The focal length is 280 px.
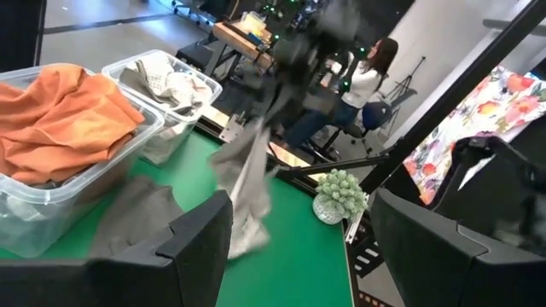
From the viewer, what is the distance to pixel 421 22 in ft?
12.538

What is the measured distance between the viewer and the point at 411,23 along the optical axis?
3.855 m

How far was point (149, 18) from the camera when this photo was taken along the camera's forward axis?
336.4 cm

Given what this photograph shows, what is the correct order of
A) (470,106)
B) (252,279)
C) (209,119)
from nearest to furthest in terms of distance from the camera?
(252,279)
(209,119)
(470,106)

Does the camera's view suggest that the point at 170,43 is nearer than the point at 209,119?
No

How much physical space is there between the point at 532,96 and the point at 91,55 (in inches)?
141.07

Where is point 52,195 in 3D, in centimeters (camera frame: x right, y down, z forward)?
(-24.8, 4.4, 30.3)

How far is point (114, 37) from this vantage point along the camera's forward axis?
8.431ft

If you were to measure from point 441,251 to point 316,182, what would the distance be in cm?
83.6

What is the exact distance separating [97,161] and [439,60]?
4588mm

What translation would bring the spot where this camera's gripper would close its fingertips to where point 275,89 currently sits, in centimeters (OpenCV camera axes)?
(-1.1, -12.5, 32.6)

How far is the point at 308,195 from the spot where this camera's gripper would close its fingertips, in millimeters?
793

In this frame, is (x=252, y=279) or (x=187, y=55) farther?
(x=187, y=55)

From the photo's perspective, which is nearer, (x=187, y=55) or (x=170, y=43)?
(x=187, y=55)

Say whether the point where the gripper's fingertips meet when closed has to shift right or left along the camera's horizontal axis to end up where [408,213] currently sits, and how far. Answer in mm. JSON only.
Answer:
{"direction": "right", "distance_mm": 29}

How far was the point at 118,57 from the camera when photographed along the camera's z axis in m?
2.359

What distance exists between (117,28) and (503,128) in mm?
3721

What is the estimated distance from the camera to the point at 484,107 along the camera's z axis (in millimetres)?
2668

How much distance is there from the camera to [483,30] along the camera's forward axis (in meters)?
3.680

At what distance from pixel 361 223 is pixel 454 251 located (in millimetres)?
919

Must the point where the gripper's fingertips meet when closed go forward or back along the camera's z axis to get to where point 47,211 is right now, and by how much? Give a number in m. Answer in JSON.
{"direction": "forward", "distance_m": 0.214}

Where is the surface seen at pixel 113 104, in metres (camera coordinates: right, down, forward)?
(-0.245, -0.078, 0.413)

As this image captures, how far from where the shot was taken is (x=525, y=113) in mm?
2226

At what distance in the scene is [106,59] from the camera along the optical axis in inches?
88.38

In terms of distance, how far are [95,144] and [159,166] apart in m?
0.287

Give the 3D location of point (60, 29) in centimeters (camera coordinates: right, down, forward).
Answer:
(-174.3, -102.6, 220.6)

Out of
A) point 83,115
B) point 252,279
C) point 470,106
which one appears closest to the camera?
point 83,115
